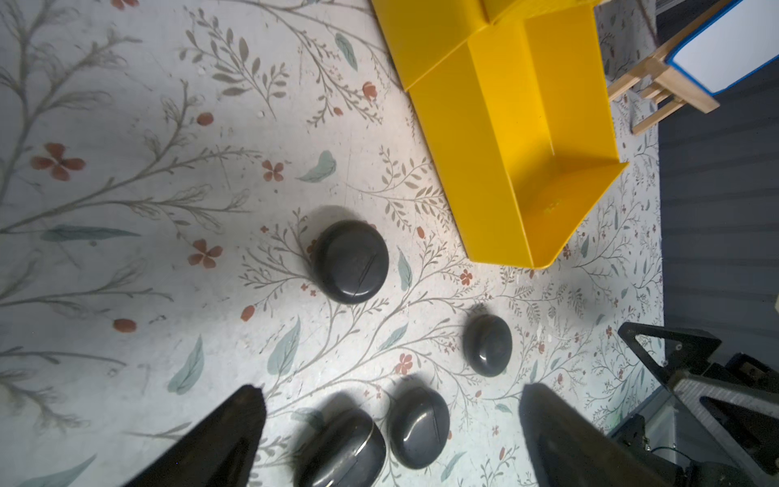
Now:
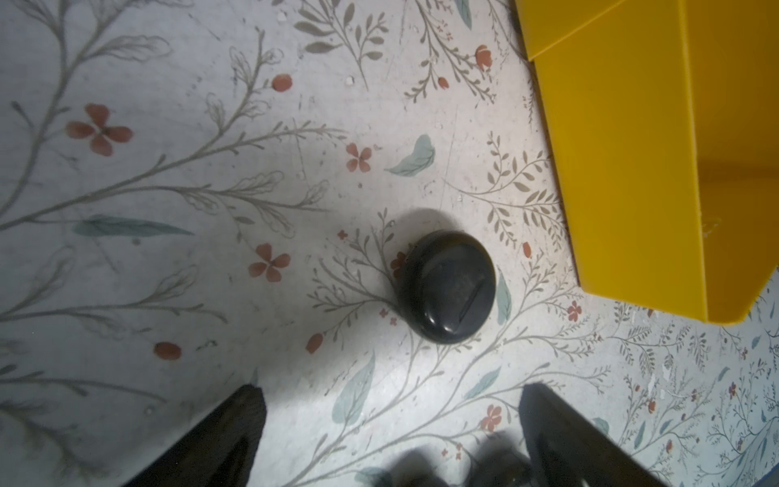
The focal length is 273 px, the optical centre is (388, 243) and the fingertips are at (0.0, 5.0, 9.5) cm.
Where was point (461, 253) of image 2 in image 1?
[357, 234]
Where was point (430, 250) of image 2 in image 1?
[332, 235]
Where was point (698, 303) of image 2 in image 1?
[525, 256]
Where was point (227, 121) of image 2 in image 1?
[162, 149]
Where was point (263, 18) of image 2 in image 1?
[186, 73]
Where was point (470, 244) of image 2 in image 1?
[364, 228]
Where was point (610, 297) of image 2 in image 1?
[492, 263]
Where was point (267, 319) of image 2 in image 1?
[207, 296]
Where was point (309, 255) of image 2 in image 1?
[238, 246]
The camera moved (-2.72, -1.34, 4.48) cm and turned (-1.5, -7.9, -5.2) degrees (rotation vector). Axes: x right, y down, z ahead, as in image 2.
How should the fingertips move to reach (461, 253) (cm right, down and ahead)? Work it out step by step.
Match in image 1: (357, 234)
Lens distortion: small
Without the rotation = (357, 234) rotated by (1.5, 7.9, 5.2) degrees = (396, 226)
Shift in x = 396 - 461 = -65 px
Pixels from centre = 396 - 388 = 8 px
Depth = (focal length * move right - pixels from centre * move ahead) / shift = (273 * (-2.72) - 8 * 4.48) / (-65) = (-742.56 - 35.84) / (-65) = -778.4 / (-65) = 12.0 cm
Right of the camera = (x - centre x) * depth / focal length = (461 - 388) * 12.0 / 273 = 3.2 cm
Down from the camera = (y - centre y) * depth / focal length = (253 - 243) * 12.0 / 273 = 0.4 cm
From the fingertips = (right, down, depth) - fingertips = (3.2, 0.4, 12.0) - (0.0, 5.0, 9.5) = (3.2, -4.6, 2.5) cm
Is that point where the fingertips would close? no
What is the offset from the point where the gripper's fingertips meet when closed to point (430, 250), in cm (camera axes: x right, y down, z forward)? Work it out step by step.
Match in image 1: (332, 235)
Lens distortion: small
Without the rotation = (332, 235) rotated by (1.5, 7.9, 5.2) degrees = (372, 225)
Shift in x = 372 - 430 = -58 px
Pixels from centre = 372 - 388 = -16 px
Depth = (focal length * move right - pixels from centre * move ahead) / shift = (273 * (-2.72) - (-16) * 4.48) / (-58) = (-742.56 - (-71.68)) / (-58) = -670.88 / (-58) = 11.6 cm
Right of the camera = (x - centre x) * depth / focal length = (430 - 388) * 11.6 / 273 = 1.8 cm
Down from the camera = (y - centre y) * depth / focal length = (250 - 243) * 11.6 / 273 = 0.3 cm
From the fingertips = (right, down, depth) - fingertips = (1.8, 0.3, 11.6) - (0.0, 5.0, 9.5) = (1.8, -4.7, 2.1) cm
Is that point where the fingertips would close? no
